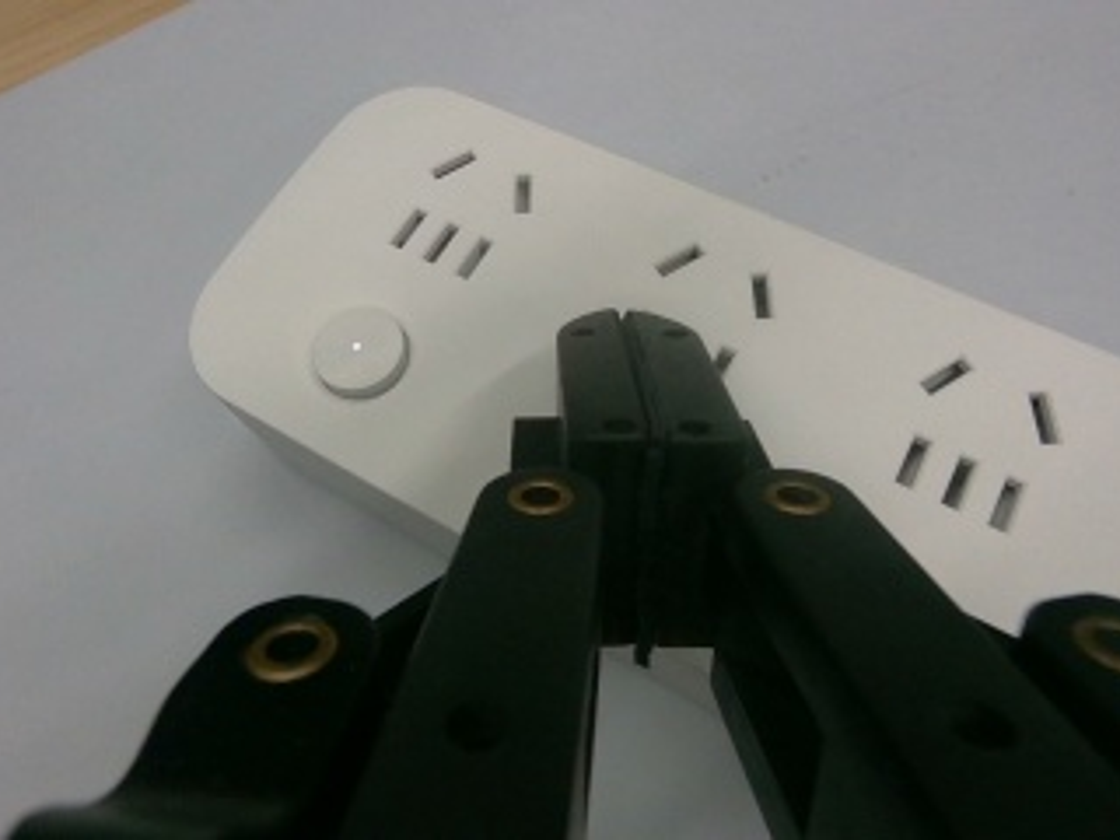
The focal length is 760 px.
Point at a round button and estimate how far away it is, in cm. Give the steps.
Pixel: (362, 351)
Endpoints: (313, 353), (404, 353)
Span in pixels = 404 - 313 = 91 px
Actual span: about 1.5 cm
Depth = focal length * actual span / span in pixels = 760 * 1.5 / 91 = 12.5 cm
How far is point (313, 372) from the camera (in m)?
0.121
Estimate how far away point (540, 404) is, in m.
0.113
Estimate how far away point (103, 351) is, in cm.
16.1
